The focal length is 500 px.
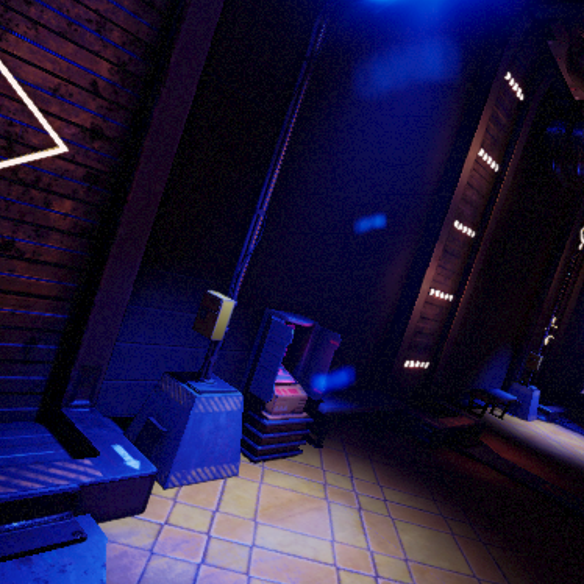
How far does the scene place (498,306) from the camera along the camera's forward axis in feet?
48.3

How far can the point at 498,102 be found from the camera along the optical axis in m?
10.8

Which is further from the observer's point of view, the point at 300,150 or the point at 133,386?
the point at 300,150

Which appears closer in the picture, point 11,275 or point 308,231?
point 11,275

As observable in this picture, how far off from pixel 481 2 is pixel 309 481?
9453mm

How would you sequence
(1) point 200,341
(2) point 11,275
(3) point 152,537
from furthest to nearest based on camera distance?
(1) point 200,341 → (2) point 11,275 → (3) point 152,537

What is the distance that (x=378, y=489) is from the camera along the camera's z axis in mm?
7157

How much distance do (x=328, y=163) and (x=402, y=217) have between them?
2509 mm

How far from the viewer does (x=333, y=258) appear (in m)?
8.80

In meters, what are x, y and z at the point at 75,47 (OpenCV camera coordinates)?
(-2.02, -2.34, 5.07)

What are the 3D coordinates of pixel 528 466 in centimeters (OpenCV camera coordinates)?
(525, 385, 1049)

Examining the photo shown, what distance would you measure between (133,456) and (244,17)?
5.26 m

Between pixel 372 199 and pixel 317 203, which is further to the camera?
pixel 372 199

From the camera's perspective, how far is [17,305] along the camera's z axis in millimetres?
5435

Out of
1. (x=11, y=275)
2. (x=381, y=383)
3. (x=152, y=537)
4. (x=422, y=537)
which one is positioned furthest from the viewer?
(x=381, y=383)

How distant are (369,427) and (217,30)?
7.19 meters

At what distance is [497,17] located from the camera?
33.0 feet

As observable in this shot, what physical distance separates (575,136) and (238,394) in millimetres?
11974

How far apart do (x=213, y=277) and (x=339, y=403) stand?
293 centimetres

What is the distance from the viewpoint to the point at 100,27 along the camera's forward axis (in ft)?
16.9

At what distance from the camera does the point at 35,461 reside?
203 inches

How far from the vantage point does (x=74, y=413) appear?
5.83 metres

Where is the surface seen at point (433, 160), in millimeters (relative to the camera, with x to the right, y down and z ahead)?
(2940, -2720, 9992)
